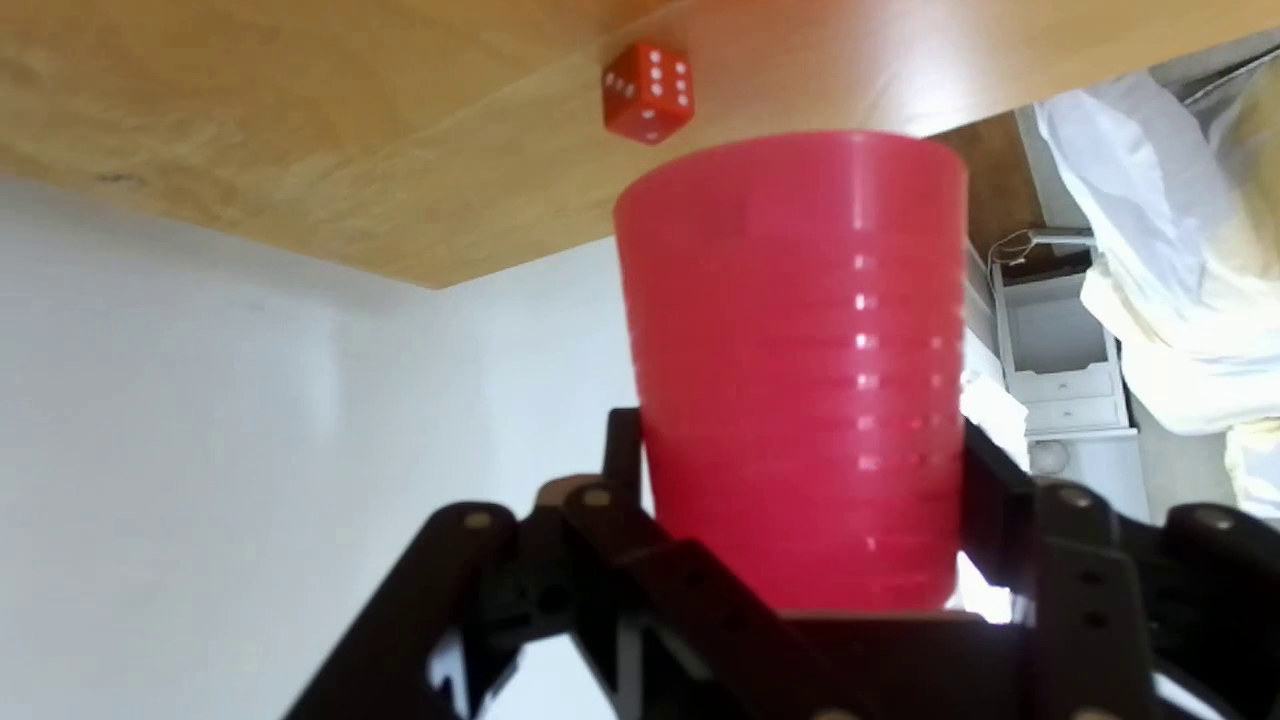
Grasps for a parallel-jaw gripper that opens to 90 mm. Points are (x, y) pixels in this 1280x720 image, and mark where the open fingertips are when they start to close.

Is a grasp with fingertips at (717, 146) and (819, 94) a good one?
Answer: No

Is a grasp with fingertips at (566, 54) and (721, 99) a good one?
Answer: Yes

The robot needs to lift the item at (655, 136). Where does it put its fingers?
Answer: [[576, 52], [708, 106]]

